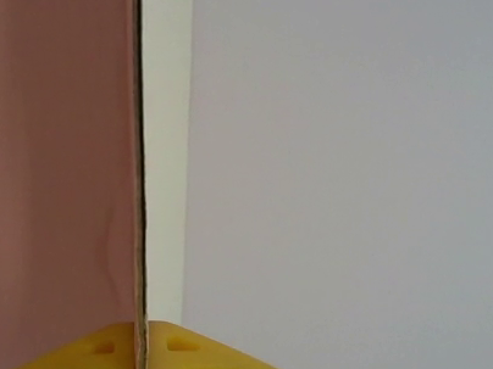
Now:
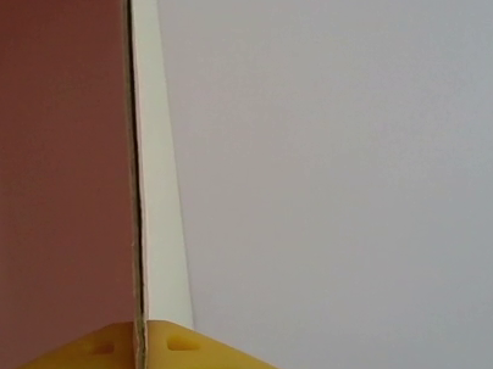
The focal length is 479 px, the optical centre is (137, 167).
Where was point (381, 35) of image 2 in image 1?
[382, 194]
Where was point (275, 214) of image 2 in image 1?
[268, 343]
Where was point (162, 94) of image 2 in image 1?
[180, 211]
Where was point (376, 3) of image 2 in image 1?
[379, 165]
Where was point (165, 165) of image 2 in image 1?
[171, 276]
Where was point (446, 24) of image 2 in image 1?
[441, 195]
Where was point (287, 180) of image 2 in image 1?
[283, 312]
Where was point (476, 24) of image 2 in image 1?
[469, 200]
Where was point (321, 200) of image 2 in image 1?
[313, 337]
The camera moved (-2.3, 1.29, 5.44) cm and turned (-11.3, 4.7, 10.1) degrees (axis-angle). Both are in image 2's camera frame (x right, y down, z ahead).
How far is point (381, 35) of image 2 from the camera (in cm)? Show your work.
In image 1: (382, 194)
Lens distortion: small
With the camera's turn undone = (382, 194) rotated by (11.3, -4.7, -10.1) degrees = (331, 61)
Parallax in x = 331 - 381 = -50 px
Pixels from centre = 331 - 137 = 194 px
Depth = (focal length * move right - pixels from centre * move ahead) / parallax = (479 * (-2.3) - 194 * 5.44) / (-50) = (-1101.7 - 1055.36) / (-50) = -2157.06 / (-50) = 43.1 cm
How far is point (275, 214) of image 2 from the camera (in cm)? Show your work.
In image 1: (268, 343)
Lens distortion: small
With the camera's turn undone = (268, 343) rotated by (11.3, -4.7, -10.1) degrees = (241, 220)
Parallax in x = 241 - 275 = -34 px
Pixels from centre = 241 - 137 = 104 px
Depth = (focal length * move right - pixels from centre * move ahead) / parallax = (479 * (-2.3) - 104 * 5.44) / (-34) = (-1101.7 - 565.76) / (-34) = -1667.46 / (-34) = 49.0 cm
